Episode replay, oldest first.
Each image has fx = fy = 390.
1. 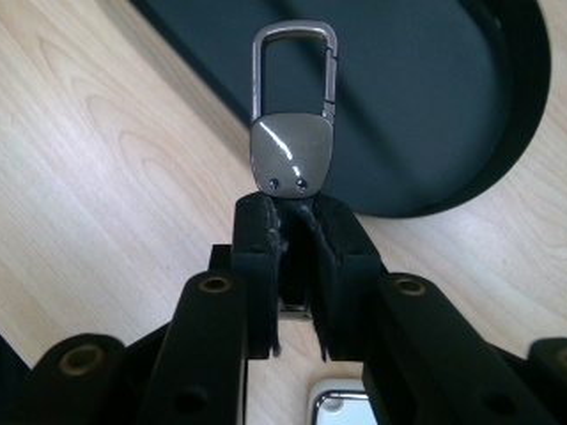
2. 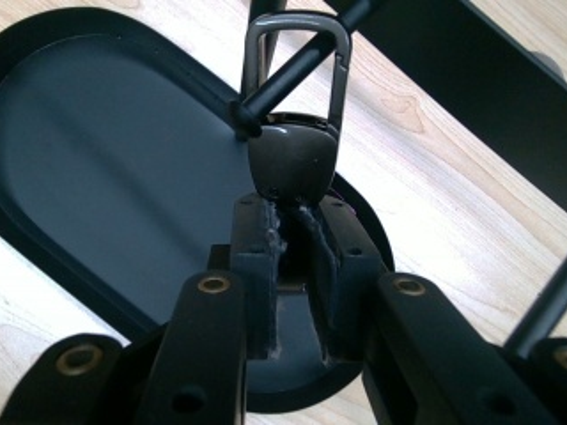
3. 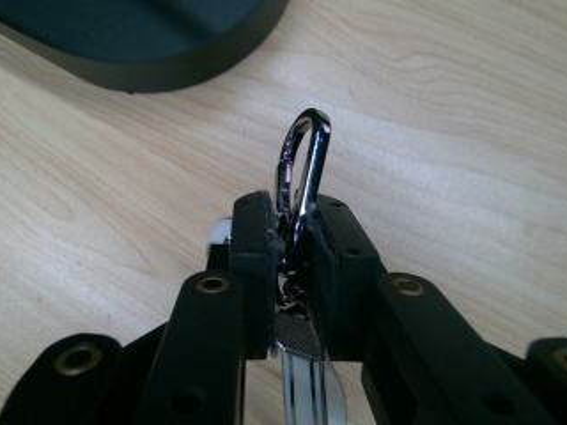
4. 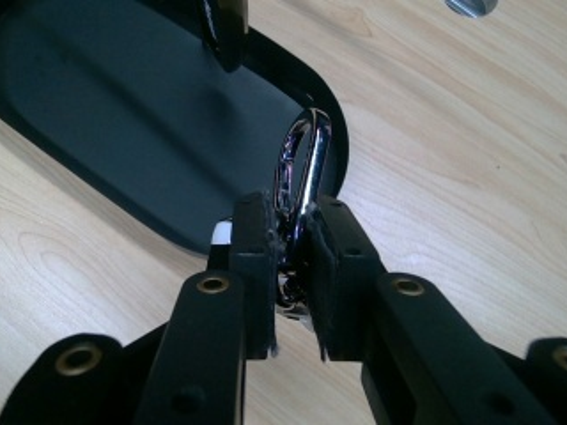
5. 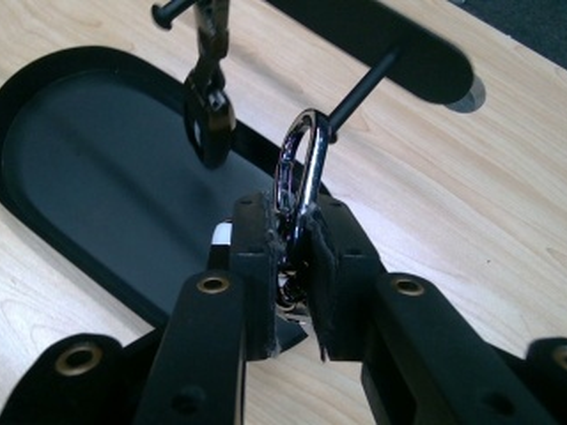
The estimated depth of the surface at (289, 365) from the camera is 27.4 cm.
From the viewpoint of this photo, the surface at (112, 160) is 30.0 cm away.
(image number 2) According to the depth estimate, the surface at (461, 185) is 28.9 cm from the camera.
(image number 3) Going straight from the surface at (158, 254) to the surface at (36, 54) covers 12.0 cm.
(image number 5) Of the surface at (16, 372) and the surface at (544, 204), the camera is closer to the surface at (16, 372).
